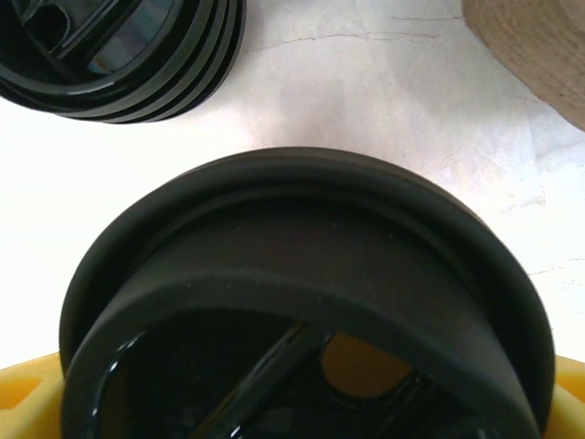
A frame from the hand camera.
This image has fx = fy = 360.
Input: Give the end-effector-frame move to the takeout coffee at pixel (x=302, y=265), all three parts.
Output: 0.00 m to the right, 0.05 m up and 0.03 m back.
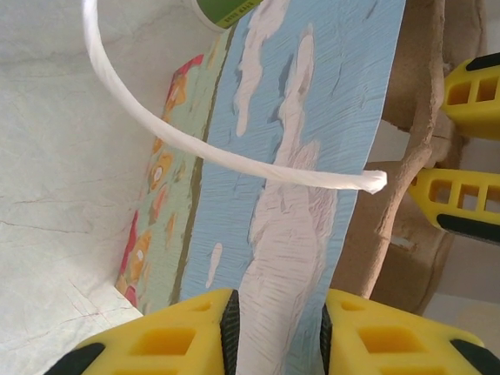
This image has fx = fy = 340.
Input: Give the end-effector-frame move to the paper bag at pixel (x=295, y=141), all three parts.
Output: 0.01 m to the right, 0.03 m up and 0.05 m forward.
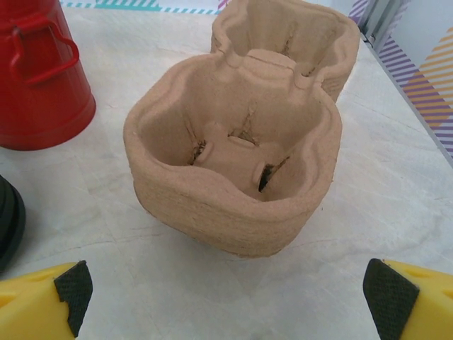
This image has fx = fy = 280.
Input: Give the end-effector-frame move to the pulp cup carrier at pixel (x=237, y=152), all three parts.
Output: 0.01 m to the right, 0.00 m up and 0.10 m forward.
